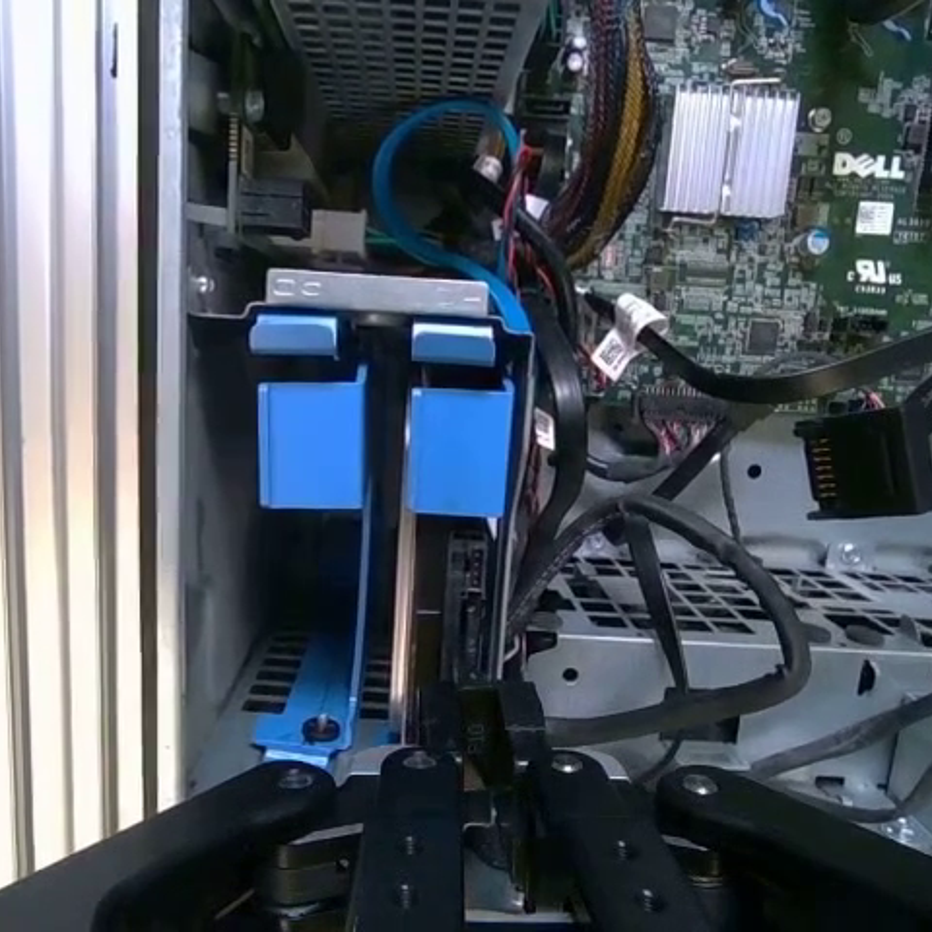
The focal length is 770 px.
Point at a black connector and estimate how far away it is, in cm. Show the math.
Pixel: (870, 457)
Endpoints: (858, 412), (875, 515)
Span in pixels = √((875 − 858)² + (515 − 412)²) = 104 px
Actual span ≈ 1.3 cm
Distance from the camera = focal length × actual span / span in pixels = 770 × 1.3 / 104 = 9.6 cm
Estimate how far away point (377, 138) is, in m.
0.225
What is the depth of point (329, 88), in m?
0.188
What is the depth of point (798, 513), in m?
0.312
